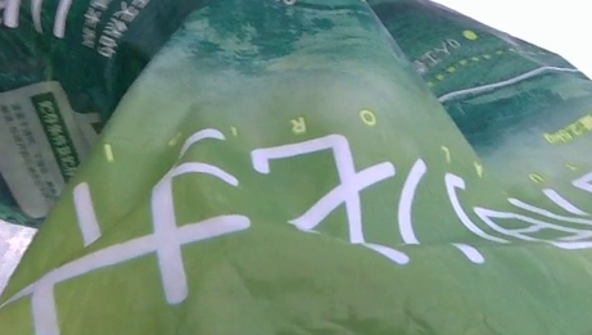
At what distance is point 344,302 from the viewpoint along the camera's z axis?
2.69 inches

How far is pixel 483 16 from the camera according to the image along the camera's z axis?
0.638m

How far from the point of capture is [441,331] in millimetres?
67

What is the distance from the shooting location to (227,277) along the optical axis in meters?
0.070

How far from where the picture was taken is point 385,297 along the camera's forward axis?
70 mm

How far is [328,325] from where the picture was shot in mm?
66
